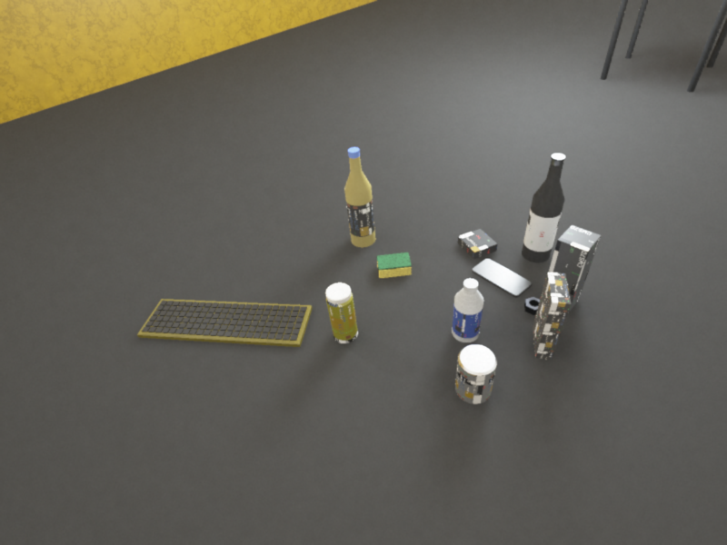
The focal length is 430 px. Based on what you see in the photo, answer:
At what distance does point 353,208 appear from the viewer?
47.91 inches

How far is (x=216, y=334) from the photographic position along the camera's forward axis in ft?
3.515

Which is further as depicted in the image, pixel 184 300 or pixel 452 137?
pixel 452 137

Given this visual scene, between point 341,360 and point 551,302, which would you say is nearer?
point 551,302

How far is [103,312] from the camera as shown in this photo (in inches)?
46.91

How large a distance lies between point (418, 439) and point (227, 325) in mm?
552

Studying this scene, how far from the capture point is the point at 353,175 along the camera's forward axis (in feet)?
3.837

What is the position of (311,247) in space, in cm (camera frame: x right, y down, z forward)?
(-16.3, -7.8, 132.9)

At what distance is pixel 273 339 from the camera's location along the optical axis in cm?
104.4

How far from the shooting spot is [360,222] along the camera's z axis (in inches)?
49.08

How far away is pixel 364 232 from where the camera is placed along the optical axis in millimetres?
1270

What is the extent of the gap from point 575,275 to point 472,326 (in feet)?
0.841

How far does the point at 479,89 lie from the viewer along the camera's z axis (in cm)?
220.0

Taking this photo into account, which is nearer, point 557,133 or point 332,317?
point 332,317

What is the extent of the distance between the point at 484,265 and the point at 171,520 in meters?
0.924

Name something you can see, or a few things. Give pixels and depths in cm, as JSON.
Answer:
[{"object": "bottle", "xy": [359, 203], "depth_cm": 120.1}, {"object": "jar", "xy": [342, 312], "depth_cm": 95.5}, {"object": "box", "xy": [477, 243], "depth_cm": 122.8}]

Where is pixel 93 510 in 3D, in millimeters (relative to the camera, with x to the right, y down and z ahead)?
(-500, 442, 791)

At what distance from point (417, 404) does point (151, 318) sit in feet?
2.403
